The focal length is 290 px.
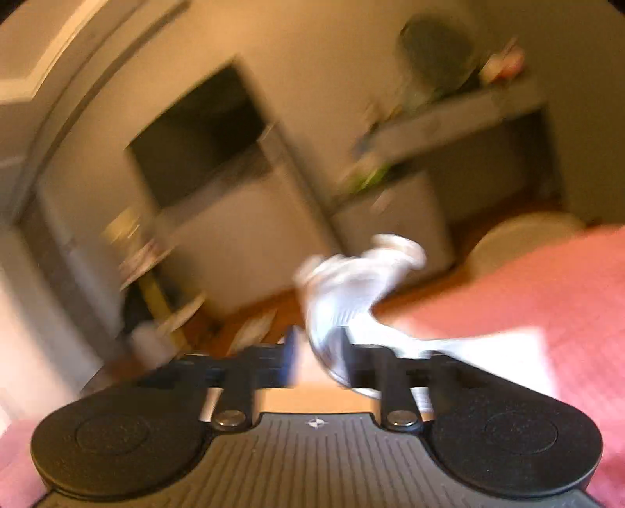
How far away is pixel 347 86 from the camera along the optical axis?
1295mm

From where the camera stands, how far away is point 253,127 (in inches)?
57.44

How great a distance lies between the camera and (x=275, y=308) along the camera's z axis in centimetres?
194.6

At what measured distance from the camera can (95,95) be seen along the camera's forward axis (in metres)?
1.39

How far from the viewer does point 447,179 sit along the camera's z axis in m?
1.48

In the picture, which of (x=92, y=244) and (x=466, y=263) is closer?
(x=466, y=263)

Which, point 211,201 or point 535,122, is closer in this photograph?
point 535,122

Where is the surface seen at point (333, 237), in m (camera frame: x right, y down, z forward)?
(0.074, -0.151, 1.456)

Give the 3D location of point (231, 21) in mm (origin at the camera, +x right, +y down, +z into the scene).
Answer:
(-495, -1400, 1177)

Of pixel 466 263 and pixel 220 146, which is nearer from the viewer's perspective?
pixel 466 263

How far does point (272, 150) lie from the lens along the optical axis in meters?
1.33

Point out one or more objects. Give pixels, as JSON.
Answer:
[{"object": "sleeve cuff", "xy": [352, 285]}]

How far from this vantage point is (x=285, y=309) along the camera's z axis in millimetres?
1869

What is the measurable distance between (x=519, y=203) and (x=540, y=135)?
0.51 m

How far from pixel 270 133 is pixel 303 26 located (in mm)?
665

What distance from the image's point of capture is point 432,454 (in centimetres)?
4.6

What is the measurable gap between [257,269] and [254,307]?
30.0 centimetres

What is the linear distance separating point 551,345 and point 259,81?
65.01 inches
